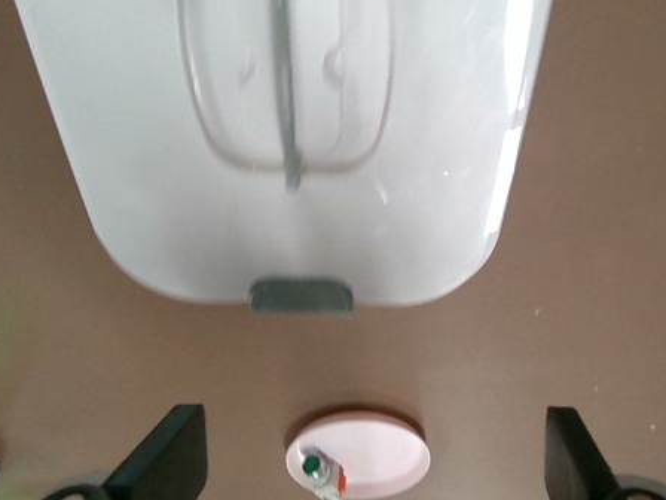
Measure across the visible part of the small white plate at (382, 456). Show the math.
Actual size ~ 17.8 cm
Edge pixels: (286, 456), (428, 456)
Size in the image = 428 - 286 = 142 px
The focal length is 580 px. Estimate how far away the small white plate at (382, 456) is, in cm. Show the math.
Depth = focal length * actual size / size in the image = 580 * 17.8 / 142 = 72.7 cm
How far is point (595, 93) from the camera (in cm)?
45.1
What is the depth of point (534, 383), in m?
0.670
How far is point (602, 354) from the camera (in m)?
0.645
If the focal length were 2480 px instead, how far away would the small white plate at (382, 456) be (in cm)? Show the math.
Depth = focal length * actual size / size in the image = 2480 * 17.8 / 142 = 310.9 cm
